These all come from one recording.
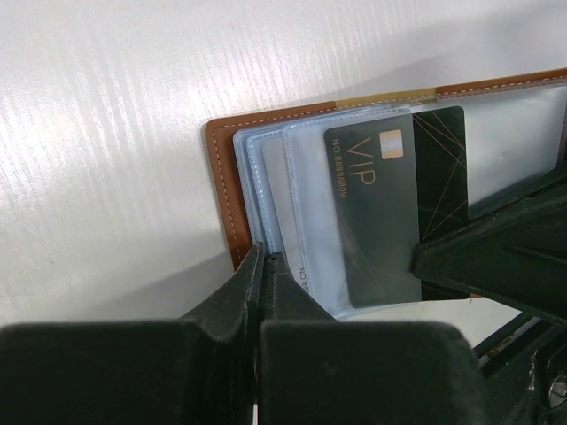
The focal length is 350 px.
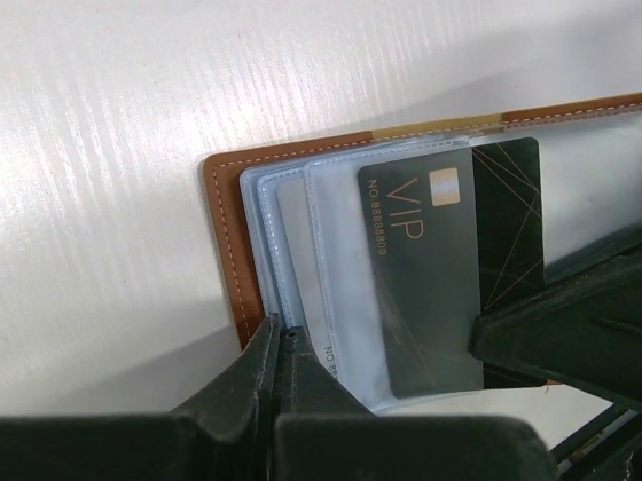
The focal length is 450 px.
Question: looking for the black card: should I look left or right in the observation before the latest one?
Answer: right

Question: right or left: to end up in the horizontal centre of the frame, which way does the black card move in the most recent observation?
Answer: left

